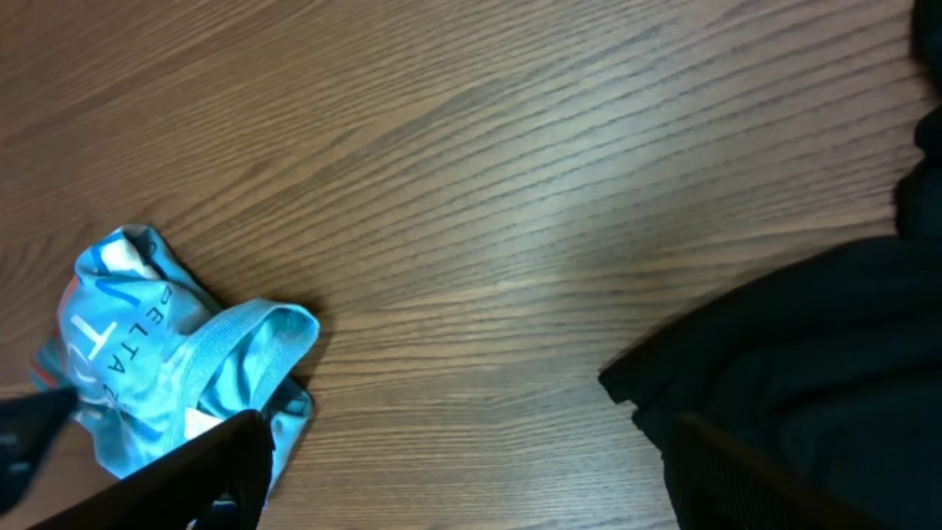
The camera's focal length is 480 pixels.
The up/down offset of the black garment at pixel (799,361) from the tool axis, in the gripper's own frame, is 0.078 m down.
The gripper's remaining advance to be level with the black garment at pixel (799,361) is 0.132 m.
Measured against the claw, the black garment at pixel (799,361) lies right.
